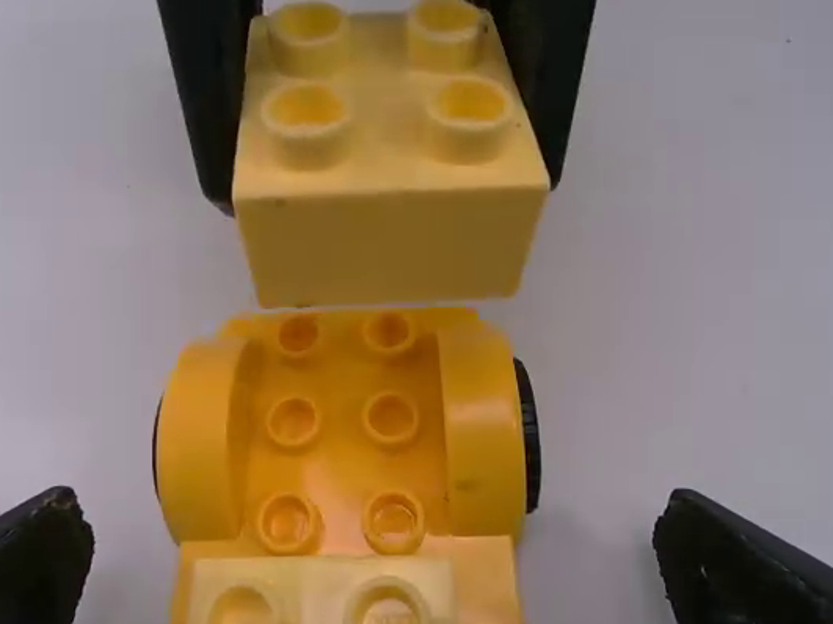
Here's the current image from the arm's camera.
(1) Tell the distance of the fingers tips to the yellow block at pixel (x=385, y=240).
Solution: About 49 millimeters
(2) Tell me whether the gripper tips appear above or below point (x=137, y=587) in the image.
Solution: Above
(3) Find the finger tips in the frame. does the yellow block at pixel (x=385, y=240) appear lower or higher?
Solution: Higher
